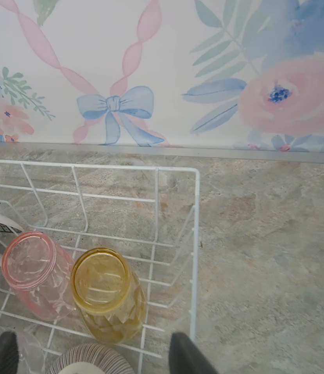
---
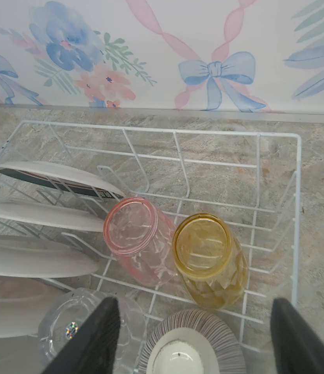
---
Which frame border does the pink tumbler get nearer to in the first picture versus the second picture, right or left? left
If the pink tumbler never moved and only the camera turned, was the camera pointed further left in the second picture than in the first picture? yes
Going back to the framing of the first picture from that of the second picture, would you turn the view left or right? right
